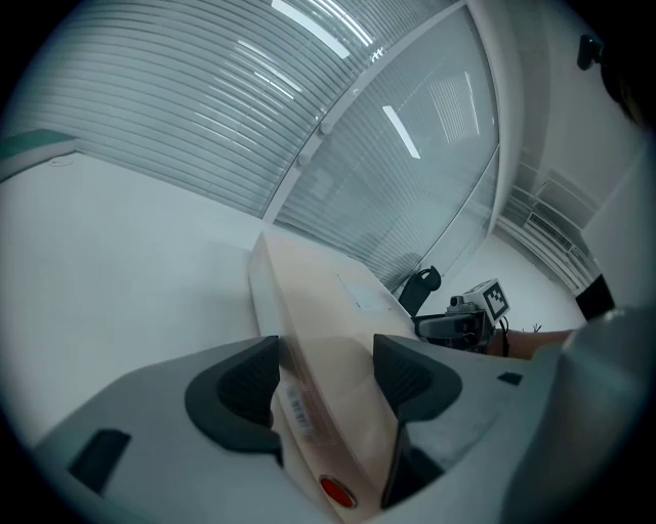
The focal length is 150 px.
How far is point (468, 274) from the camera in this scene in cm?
236.9

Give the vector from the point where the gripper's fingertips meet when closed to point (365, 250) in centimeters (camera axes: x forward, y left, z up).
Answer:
(59.0, -16.2, 10.6)

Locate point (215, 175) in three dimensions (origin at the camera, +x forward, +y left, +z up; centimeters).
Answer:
(28.7, 26.3, 20.2)

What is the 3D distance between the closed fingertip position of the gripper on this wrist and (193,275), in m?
0.174

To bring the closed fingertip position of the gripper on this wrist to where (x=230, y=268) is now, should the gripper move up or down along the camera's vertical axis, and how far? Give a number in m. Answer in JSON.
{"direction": "up", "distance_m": 0.043}

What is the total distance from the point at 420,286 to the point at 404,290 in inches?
6.59

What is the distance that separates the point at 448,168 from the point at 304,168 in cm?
75.5

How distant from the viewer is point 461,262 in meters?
2.019

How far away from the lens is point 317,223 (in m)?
0.499

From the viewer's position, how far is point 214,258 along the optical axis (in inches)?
7.51

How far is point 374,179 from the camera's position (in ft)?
1.584

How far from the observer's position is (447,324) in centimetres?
19.3

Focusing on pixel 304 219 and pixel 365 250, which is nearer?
pixel 304 219

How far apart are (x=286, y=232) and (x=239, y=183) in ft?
0.610

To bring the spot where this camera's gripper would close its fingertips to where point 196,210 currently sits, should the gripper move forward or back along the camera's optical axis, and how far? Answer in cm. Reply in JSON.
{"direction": "forward", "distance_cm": 13.3}

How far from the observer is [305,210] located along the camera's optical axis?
1.480 feet

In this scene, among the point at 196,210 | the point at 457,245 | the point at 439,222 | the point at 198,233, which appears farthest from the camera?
the point at 457,245

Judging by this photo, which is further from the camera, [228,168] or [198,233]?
[228,168]

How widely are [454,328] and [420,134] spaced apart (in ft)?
2.121

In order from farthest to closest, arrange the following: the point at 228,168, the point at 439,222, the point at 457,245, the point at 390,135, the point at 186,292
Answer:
the point at 457,245
the point at 439,222
the point at 390,135
the point at 228,168
the point at 186,292

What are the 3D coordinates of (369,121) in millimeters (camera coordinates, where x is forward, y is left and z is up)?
(347, -118, 406)

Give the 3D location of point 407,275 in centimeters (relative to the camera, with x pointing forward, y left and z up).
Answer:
(113.8, -62.1, -11.2)

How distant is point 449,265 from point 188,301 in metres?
2.284

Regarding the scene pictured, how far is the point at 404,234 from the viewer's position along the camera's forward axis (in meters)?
0.768

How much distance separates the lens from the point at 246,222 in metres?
0.336

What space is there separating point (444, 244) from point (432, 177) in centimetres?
77.1
